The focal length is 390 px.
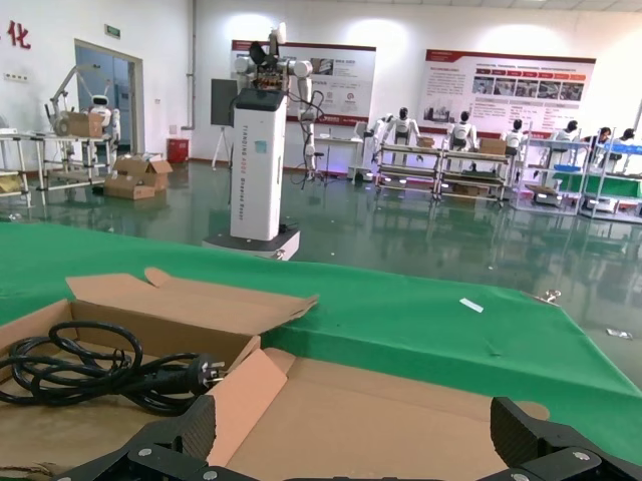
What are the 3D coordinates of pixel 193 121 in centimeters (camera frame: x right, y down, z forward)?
(-225.8, -210.5, 679.9)

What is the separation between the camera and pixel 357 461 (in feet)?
1.10

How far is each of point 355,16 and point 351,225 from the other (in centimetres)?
374.0

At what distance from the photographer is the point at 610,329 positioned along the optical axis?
236.8 cm

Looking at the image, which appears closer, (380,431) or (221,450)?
(221,450)

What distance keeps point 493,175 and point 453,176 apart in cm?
52.9

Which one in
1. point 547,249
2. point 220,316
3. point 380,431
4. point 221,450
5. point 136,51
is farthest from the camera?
point 136,51

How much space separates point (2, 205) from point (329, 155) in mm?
4230

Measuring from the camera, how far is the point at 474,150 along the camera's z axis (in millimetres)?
5493

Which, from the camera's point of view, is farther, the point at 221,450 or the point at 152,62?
the point at 152,62

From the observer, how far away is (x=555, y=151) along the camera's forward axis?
545.4 centimetres

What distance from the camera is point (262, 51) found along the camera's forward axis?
7.870 ft

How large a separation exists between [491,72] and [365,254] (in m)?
4.14

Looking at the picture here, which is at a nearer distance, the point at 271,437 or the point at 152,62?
the point at 271,437

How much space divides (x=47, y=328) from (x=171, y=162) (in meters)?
6.65

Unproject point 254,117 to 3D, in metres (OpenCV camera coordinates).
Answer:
(-0.424, -0.771, 2.415)

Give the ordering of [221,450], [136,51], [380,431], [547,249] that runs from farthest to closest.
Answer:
1. [136,51]
2. [547,249]
3. [380,431]
4. [221,450]

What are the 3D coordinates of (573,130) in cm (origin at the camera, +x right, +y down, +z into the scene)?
(354.5, -159.1, 551.3)

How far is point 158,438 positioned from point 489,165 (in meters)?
6.08

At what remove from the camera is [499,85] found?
18.932 feet

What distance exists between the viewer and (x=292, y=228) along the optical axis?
9.771ft

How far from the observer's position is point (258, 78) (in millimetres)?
2450

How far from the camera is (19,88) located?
441.5 cm
